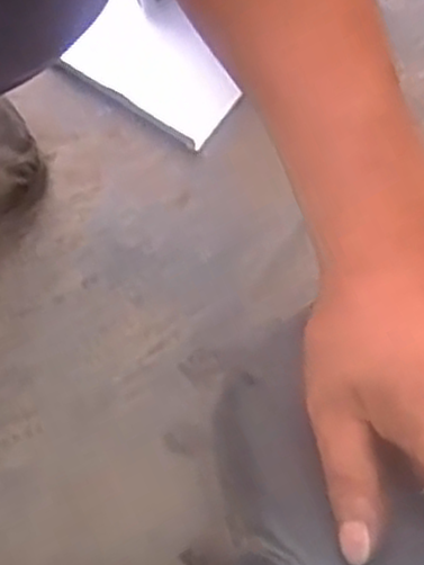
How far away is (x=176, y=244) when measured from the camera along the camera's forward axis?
570 mm

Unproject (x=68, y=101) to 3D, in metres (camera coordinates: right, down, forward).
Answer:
(-0.105, -0.132, 0.603)

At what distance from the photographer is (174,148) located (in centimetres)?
59.3

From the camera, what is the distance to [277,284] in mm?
558

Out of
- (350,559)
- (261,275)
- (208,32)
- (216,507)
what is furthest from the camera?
(261,275)

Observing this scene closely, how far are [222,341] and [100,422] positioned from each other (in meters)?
0.095

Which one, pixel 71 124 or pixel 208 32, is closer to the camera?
pixel 208 32

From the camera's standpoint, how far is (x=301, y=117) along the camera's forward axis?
13.95 inches

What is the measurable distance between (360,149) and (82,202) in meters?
0.278

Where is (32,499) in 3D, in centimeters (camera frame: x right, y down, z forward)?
(-11.2, 13.6, 51.7)

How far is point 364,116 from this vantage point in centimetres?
35.2

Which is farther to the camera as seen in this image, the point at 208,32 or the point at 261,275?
the point at 261,275

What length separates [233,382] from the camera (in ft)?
1.255

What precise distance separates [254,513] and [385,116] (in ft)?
0.600

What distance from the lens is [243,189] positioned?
58.5 cm

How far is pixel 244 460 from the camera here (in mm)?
370

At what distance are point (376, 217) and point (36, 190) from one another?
0.306m

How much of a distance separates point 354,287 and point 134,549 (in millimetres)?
247

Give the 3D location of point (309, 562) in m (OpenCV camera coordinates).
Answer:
(0.041, 0.117, 0.342)

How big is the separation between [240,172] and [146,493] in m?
0.232

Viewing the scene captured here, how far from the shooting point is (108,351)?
0.546 metres

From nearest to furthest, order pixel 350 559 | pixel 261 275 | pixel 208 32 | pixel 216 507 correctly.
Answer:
pixel 350 559, pixel 208 32, pixel 216 507, pixel 261 275
